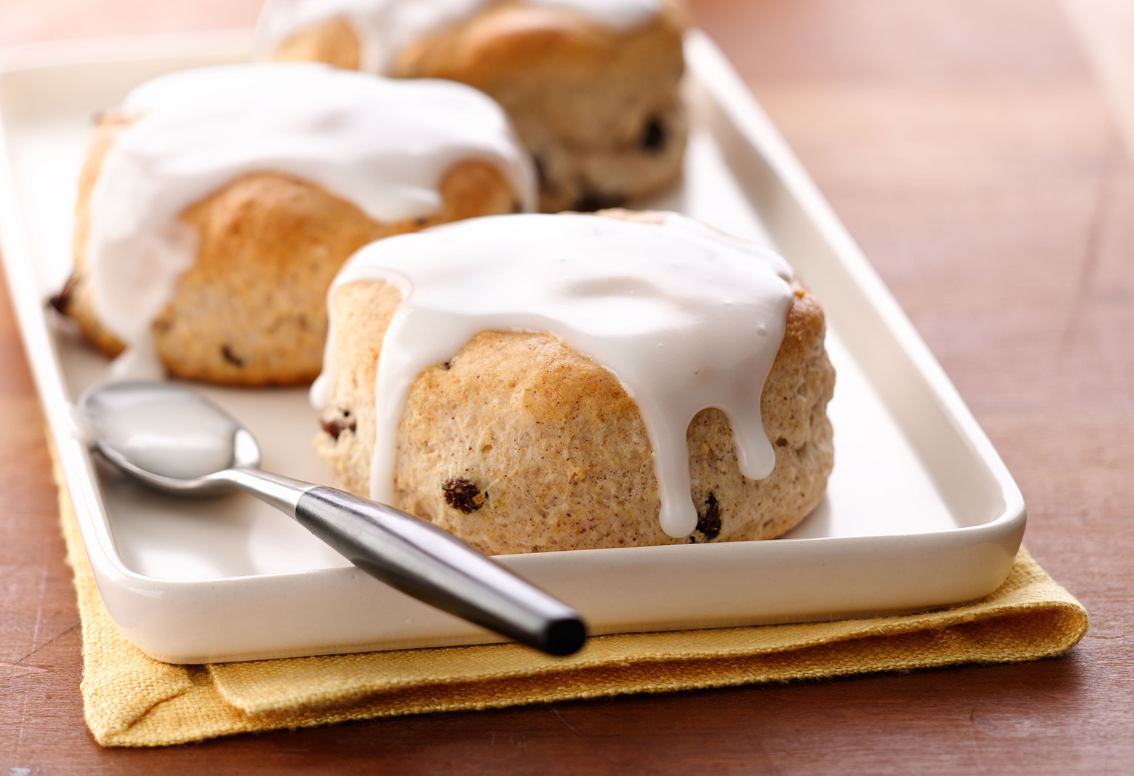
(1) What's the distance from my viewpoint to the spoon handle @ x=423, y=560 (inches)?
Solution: Estimated at 10.5 in.
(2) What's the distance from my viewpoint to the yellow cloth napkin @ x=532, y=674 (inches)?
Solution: Estimated at 11.4 in.
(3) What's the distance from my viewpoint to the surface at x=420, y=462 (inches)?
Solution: Estimated at 12.4 in.
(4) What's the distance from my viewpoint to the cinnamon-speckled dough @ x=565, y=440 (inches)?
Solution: Estimated at 11.9 in.
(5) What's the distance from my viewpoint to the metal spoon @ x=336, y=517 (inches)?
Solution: Estimated at 11.3 in.
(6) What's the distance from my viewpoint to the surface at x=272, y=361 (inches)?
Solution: Estimated at 14.9 in.
